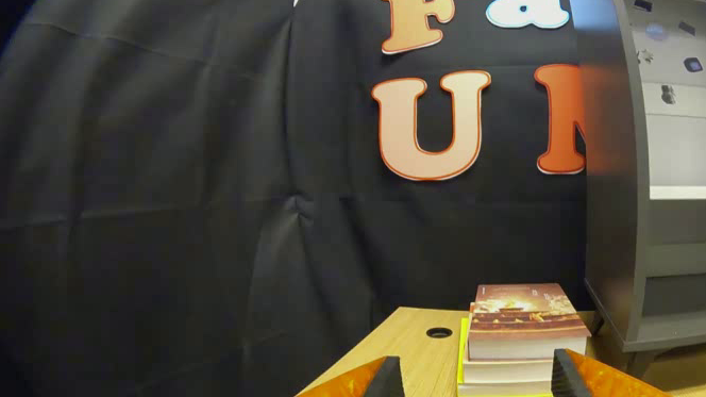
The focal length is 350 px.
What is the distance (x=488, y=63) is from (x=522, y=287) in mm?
608

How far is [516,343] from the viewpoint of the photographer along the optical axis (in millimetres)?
372

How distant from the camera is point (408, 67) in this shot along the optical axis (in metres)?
0.842

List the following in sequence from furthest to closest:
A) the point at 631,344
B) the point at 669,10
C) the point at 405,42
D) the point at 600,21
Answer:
the point at 405,42, the point at 669,10, the point at 600,21, the point at 631,344

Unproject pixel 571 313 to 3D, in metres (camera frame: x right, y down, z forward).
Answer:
(0.312, 0.202, 0.402)

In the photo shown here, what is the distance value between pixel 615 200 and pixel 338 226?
0.715 m

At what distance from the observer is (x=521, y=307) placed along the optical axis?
47.3cm

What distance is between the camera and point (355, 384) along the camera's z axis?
12.0cm

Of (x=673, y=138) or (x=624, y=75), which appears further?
(x=673, y=138)

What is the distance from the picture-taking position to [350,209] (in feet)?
3.096

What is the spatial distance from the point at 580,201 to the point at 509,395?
50.1 cm

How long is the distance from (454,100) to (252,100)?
1.803 ft

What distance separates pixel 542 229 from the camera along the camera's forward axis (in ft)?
2.207

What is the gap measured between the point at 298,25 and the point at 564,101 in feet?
2.866

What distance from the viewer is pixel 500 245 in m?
0.729

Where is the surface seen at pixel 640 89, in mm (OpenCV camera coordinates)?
(301, -145, 254)

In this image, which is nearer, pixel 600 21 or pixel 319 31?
pixel 600 21

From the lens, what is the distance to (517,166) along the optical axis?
2.288 feet

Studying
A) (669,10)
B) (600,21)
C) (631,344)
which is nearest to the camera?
(631,344)

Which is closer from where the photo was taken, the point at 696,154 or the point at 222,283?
the point at 696,154

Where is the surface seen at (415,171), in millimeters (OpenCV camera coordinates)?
(152, -75, 828)

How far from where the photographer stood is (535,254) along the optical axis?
2.249 ft

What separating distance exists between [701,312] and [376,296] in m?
0.785
